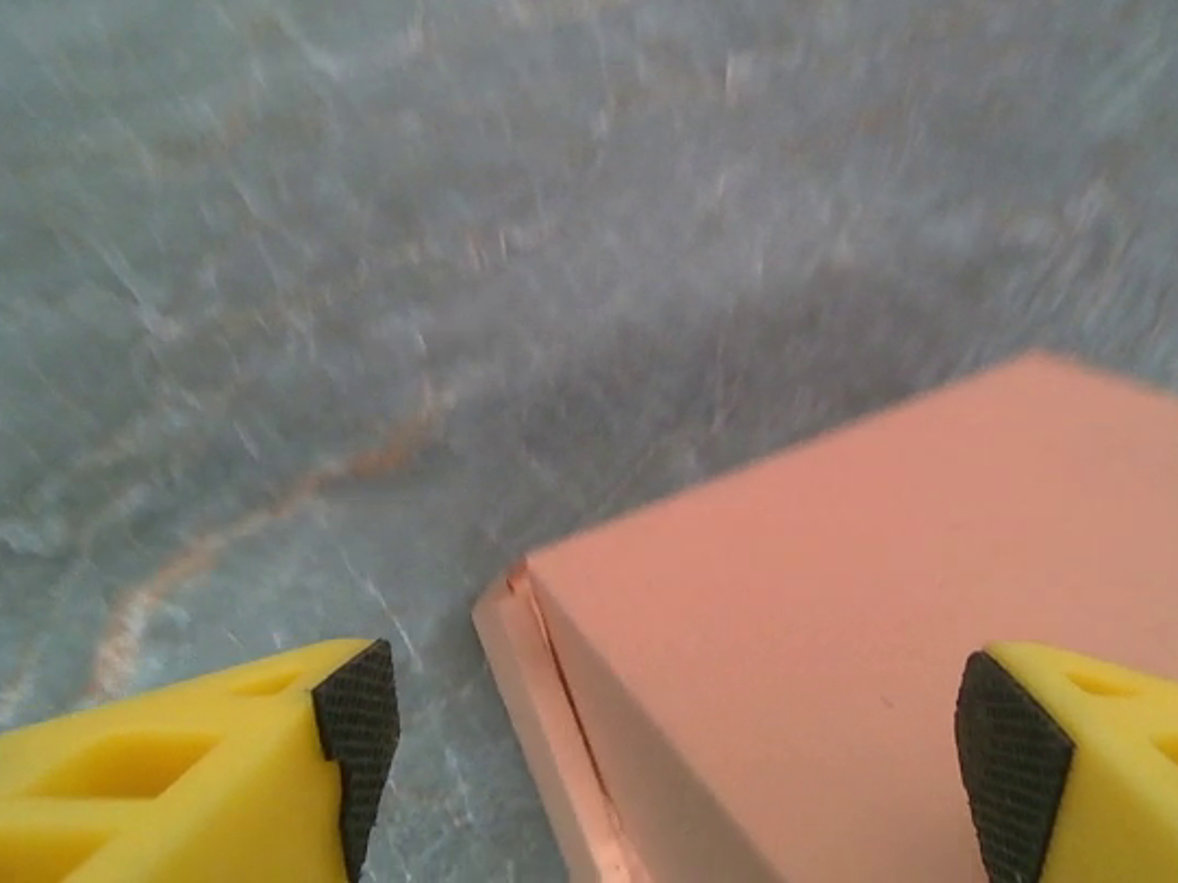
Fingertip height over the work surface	10.4cm.
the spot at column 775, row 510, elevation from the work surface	3.7cm.
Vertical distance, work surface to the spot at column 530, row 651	1.5cm.
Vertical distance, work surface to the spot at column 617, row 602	4.0cm.
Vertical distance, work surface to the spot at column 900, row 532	5.1cm.
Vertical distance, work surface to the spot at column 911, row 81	0.0cm.
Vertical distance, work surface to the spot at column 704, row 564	4.1cm.
